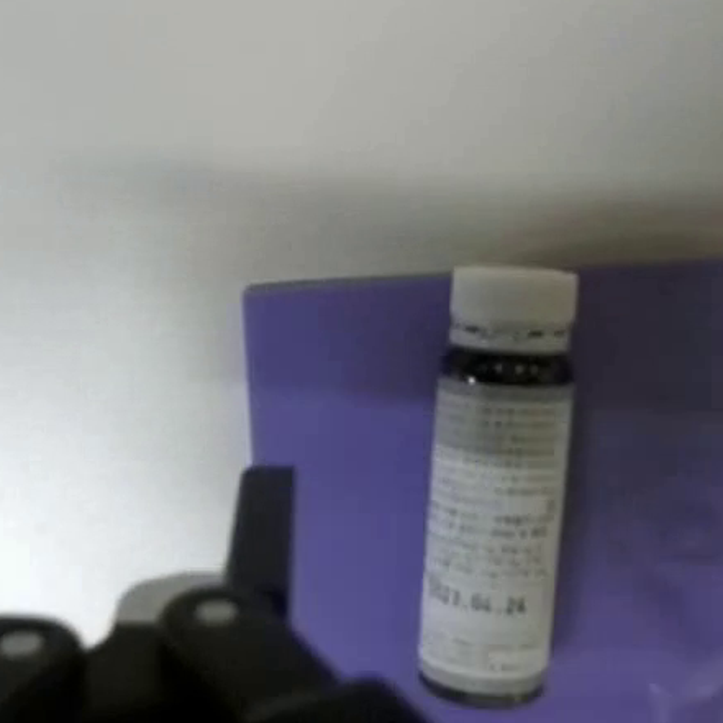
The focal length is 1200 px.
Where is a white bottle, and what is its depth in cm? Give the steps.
Location: (504, 392)
Opposite edges: (481, 703), (514, 267)
Size in pixels = sqrt((514 - 481)^2 + (703 - 267)^2) = 437 px
True size: about 8.1 cm
Distance from the camera = focal length * true size / size in pixels = 1200 * 8.1 / 437 = 22.2 cm
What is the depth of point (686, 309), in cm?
22.7
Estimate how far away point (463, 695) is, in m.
0.22
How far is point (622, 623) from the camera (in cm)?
23.7
